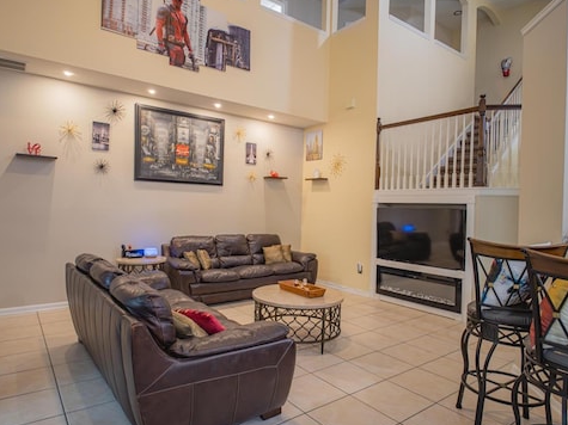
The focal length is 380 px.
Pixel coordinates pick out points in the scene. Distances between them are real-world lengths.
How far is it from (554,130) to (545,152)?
0.20 m

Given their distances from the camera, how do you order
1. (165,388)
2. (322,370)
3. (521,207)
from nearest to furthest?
(165,388)
(322,370)
(521,207)

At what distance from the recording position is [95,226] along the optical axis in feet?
16.7

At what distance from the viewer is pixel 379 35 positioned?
231 inches

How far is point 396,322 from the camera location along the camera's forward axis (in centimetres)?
461

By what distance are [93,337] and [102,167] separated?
300cm

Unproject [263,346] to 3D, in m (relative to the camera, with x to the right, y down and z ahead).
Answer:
(-0.12, 0.82, 2.31)

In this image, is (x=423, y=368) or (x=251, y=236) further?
(x=251, y=236)

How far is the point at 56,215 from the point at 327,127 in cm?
444

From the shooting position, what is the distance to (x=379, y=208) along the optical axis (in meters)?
5.81

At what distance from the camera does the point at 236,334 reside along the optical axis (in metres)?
2.30

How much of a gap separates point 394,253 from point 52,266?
4662 millimetres

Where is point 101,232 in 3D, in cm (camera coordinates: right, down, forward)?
(-249, 27, 515)

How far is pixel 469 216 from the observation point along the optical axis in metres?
4.75

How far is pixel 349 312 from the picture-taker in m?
5.02

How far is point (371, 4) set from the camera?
5.96 m

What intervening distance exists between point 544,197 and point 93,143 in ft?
17.2

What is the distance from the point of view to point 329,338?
395 cm

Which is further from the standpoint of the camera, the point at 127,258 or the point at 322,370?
the point at 127,258

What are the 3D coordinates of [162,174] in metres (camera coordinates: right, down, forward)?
(-1.80, -0.56, 5.57)

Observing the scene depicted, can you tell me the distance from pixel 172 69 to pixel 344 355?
4.17m

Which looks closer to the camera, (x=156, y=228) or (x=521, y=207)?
(x=521, y=207)

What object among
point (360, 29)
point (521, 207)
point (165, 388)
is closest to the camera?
point (165, 388)
